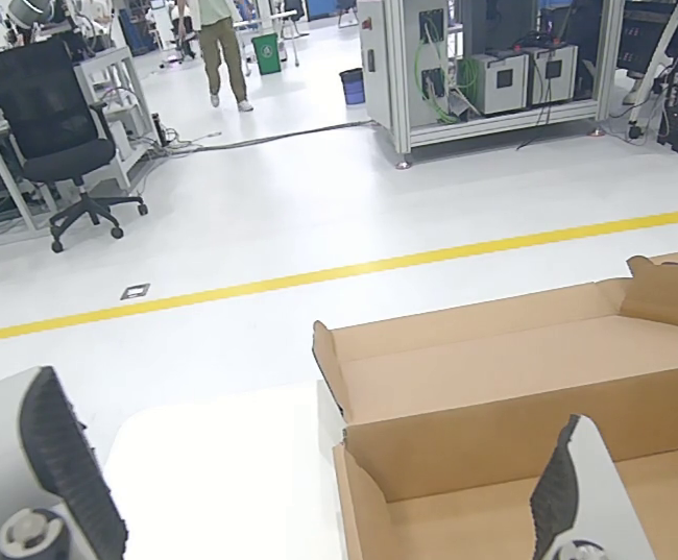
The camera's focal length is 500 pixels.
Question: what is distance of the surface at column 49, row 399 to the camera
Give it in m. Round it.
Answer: 0.1 metres.

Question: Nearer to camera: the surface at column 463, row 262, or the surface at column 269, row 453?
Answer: The surface at column 269, row 453.

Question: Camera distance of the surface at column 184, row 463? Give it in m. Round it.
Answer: 0.4 metres.

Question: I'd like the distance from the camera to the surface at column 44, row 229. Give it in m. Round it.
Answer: 3.2 metres.

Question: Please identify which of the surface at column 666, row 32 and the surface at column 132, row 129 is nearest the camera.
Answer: The surface at column 666, row 32.

